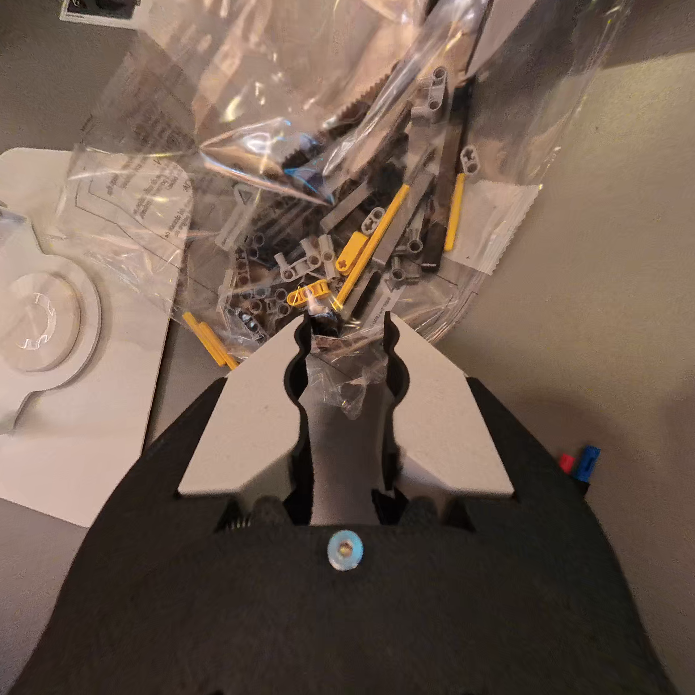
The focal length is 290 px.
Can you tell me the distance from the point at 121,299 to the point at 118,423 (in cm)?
7.5

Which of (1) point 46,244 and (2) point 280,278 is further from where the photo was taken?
(1) point 46,244

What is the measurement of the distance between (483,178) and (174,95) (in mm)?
197

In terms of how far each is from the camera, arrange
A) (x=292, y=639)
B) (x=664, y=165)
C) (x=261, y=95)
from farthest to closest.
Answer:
(x=261, y=95), (x=664, y=165), (x=292, y=639)

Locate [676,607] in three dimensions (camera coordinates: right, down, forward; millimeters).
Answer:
(141, 112, 125)

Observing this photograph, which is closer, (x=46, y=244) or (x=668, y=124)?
(x=668, y=124)

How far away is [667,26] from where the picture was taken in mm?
140

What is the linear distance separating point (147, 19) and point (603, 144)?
28.8 cm

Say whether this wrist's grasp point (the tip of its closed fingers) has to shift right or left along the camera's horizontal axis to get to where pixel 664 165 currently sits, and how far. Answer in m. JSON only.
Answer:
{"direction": "right", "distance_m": 0.149}

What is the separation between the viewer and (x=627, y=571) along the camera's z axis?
12.9cm

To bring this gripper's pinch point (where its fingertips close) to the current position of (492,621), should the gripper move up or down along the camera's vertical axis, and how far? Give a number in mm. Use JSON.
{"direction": "down", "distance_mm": 55}

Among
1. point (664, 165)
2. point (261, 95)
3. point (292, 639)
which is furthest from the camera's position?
point (261, 95)

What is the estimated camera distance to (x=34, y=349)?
7.04 inches

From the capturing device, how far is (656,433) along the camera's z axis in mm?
131

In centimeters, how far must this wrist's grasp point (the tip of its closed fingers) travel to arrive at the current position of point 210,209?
10.6

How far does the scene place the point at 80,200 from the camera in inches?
7.33

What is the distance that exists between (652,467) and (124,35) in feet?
1.292

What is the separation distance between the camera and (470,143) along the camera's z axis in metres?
0.152

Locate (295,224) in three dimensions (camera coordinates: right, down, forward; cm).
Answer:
(-2.9, -6.8, 16.0)

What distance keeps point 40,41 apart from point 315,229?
25.9cm

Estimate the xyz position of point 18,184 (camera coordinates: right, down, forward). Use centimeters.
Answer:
(-22.4, -11.1, 19.8)

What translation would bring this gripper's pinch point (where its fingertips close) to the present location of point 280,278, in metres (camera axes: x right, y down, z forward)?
(-0.037, -0.022, 0.009)

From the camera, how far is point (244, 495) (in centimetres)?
6.2

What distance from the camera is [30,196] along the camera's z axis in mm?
196

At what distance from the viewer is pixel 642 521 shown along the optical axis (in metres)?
0.129

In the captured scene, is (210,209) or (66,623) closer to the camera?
(66,623)
